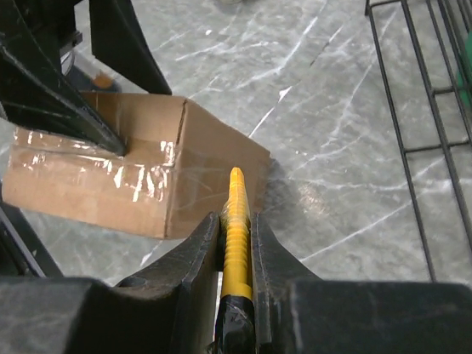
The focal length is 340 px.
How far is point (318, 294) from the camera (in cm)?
3.3
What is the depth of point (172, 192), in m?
0.230
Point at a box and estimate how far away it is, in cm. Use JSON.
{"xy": [156, 191], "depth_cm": 23.2}
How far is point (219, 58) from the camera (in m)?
0.516
